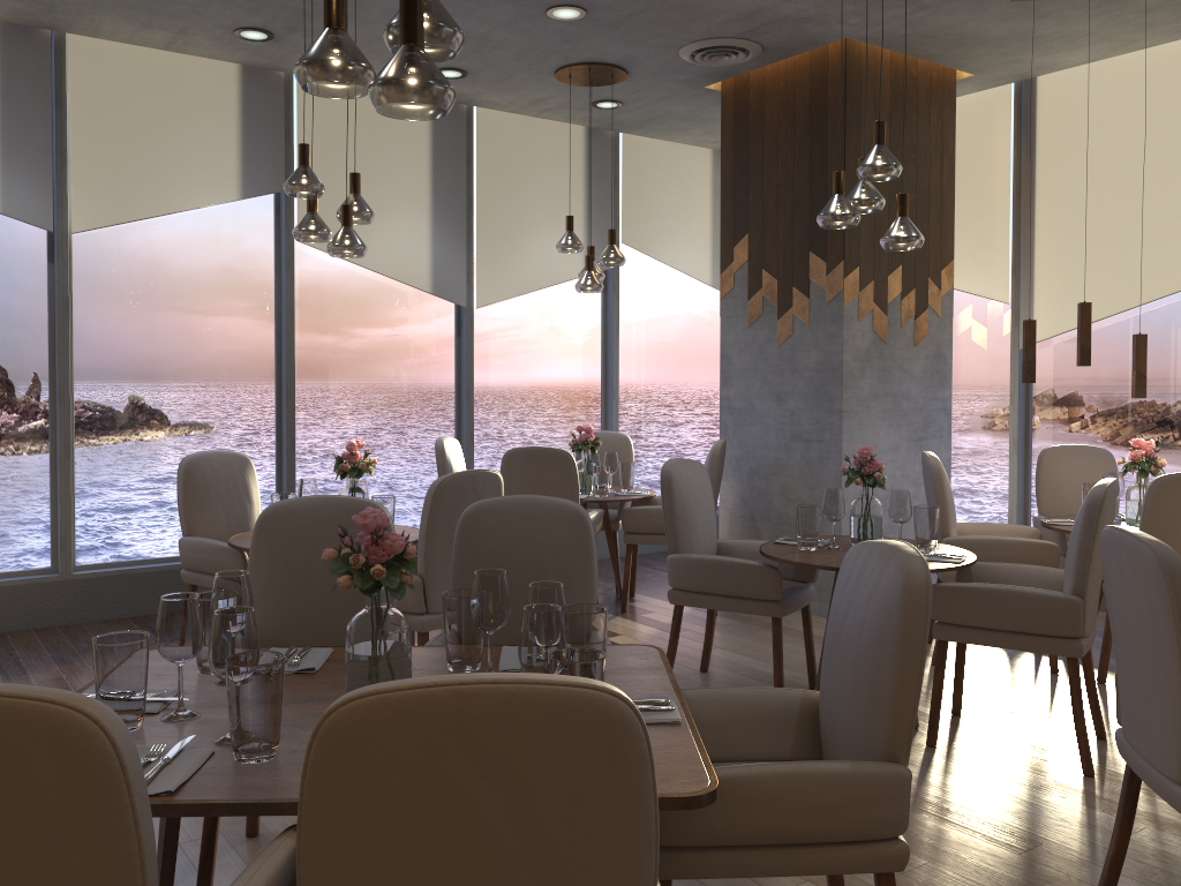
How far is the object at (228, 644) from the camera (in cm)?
190.7
